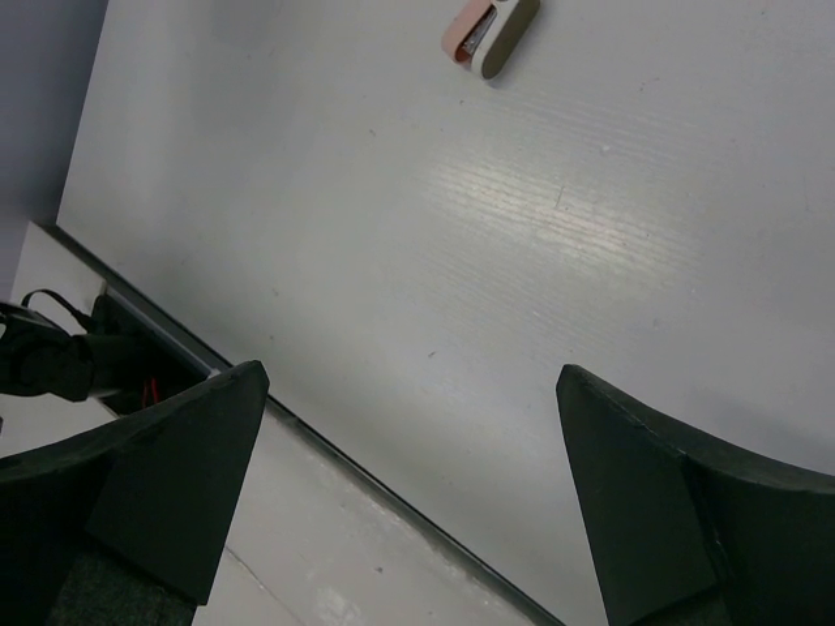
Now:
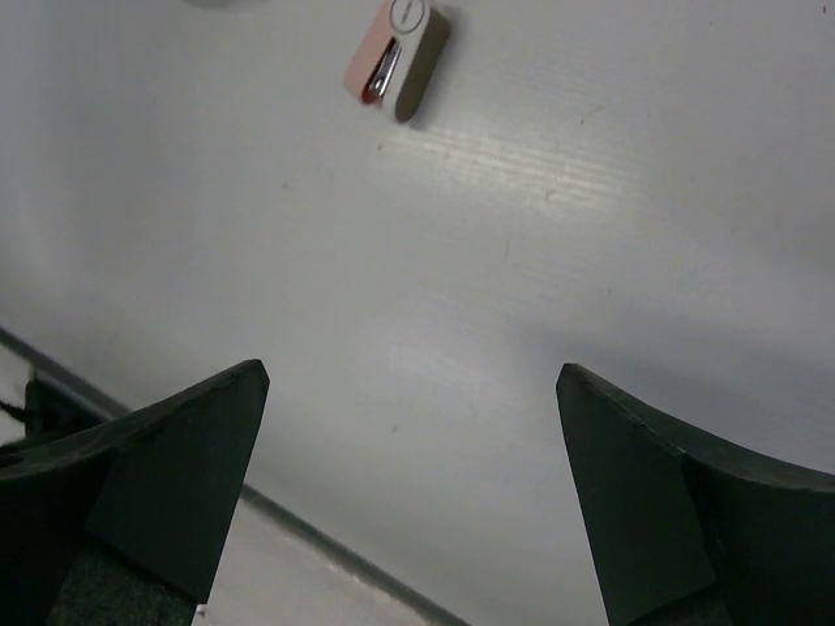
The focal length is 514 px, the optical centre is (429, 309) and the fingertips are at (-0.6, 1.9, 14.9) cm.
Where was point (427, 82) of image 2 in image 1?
[514, 46]
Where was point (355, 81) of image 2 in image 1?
[452, 40]
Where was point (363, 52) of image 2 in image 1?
[464, 15]
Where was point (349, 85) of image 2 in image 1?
[445, 44]
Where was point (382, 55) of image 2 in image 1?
[480, 18]
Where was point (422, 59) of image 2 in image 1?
[512, 25]
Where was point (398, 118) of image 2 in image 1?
[483, 75]
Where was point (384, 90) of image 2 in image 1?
[475, 49]
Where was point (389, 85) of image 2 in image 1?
[480, 45]
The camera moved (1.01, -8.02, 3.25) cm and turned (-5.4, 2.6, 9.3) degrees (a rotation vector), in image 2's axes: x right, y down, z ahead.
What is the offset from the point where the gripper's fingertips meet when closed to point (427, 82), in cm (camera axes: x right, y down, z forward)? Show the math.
Same point in image 1: (514, 46)
Lens distortion: small
With the camera's turn undone = (514, 46) rotated by (5.4, -2.6, -9.3) degrees = (445, -26)
Shift in y = -26 - 82 = -108 px
Pixels from centre = -26 - 309 = -335 px
Depth = (focal length · move down - pixels from centre · move ahead) / shift = (514 · (-8.02) - (-335) · 3.25) / (-108) = (-4122.28 - (-1088.75)) / (-108) = -3033.53 / (-108) = 28.1 cm
Right of the camera = (x - centre x) · depth / focal length = (427 - 429) · 28.1 / 514 = -0.1 cm
Down from the camera = (y - centre y) · depth / focal length = (82 - 309) · 28.1 / 514 = -12.4 cm
Offset = (right, down, depth) - fingertips = (-0.1, -12.4, 28.1) - (-0.6, 1.9, 14.9) = (0.5, -14.3, 13.2) cm
If I closed now, would that point be between the fingertips? no
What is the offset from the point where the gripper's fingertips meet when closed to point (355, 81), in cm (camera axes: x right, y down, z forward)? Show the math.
Same point in image 1: (452, 40)
Lens distortion: small
With the camera's turn undone = (452, 40) rotated by (5.4, -2.6, -9.3) degrees = (379, -23)
Shift in y = -23 - 81 = -104 px
Pixels from centre = -23 - 309 = -332 px
Depth = (focal length · move down - pixels from centre · move ahead) / shift = (514 · (-8.02) - (-332) · 3.25) / (-104) = (-4122.28 - (-1079)) / (-104) = -3043.28 / (-104) = 29.3 cm
Right of the camera = (x - centre x) · depth / focal length = (355 - 429) · 29.3 / 514 = -4.2 cm
Down from the camera = (y - centre y) · depth / focal length = (81 - 309) · 29.3 / 514 = -13.0 cm
Offset = (right, down, depth) - fingertips = (-4.2, -13.0, 29.3) - (-0.6, 1.9, 14.9) = (-3.6, -14.9, 14.4) cm
If I closed now, would that point be between the fingertips? no
